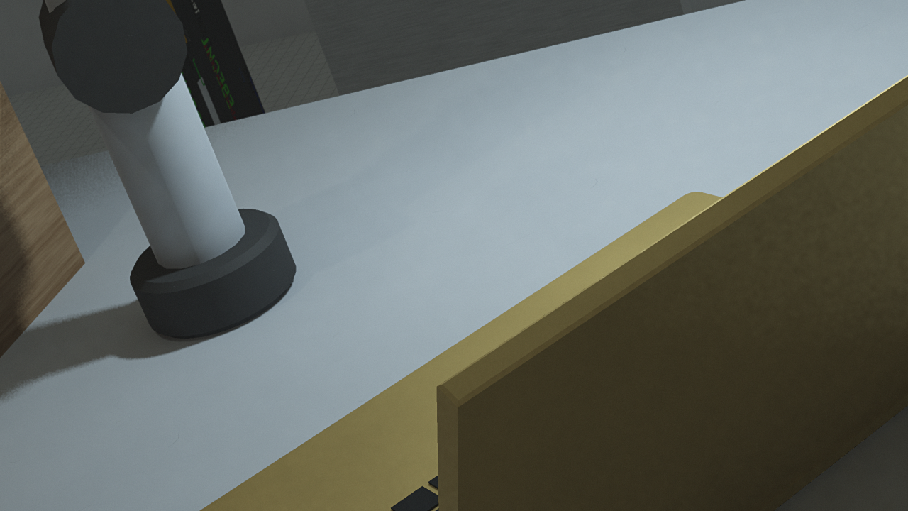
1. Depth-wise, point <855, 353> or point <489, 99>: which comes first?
point <855, 353>
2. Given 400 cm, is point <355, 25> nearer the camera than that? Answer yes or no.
yes
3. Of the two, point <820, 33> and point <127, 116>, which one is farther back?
point <820, 33>
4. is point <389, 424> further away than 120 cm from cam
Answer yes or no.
no
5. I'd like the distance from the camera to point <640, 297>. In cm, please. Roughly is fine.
around 42 cm
